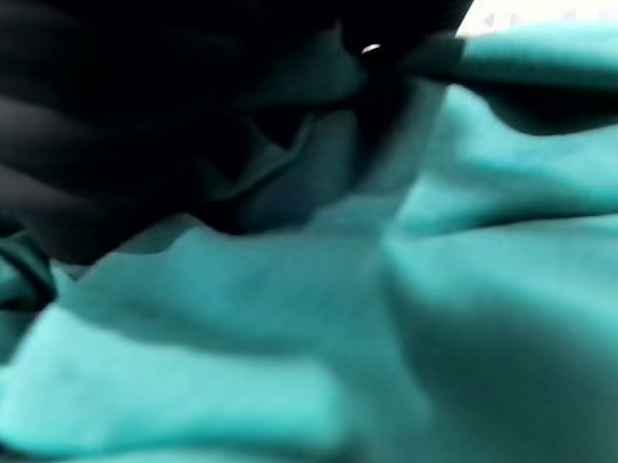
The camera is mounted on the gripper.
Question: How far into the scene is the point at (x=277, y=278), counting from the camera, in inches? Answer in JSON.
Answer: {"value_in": 2.5}

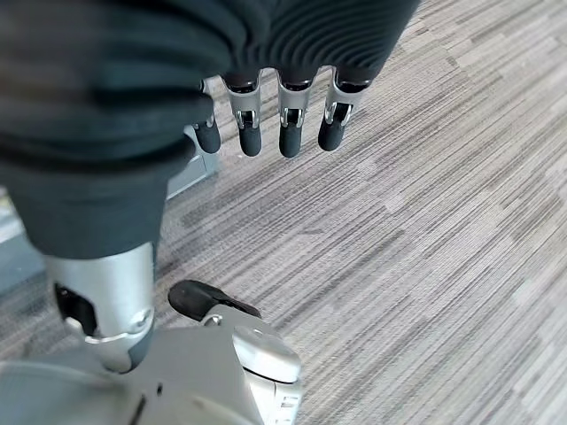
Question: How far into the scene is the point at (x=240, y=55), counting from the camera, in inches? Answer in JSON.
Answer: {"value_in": 2.9}

